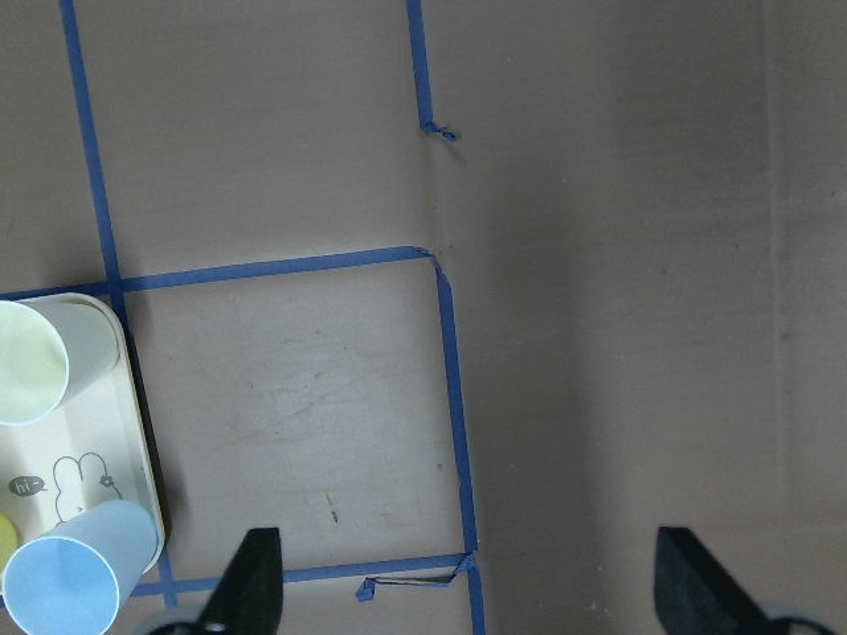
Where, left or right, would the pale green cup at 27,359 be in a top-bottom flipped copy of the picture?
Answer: left
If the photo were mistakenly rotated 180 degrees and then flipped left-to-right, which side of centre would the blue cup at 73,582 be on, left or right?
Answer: left
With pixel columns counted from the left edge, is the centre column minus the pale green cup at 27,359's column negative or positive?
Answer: positive
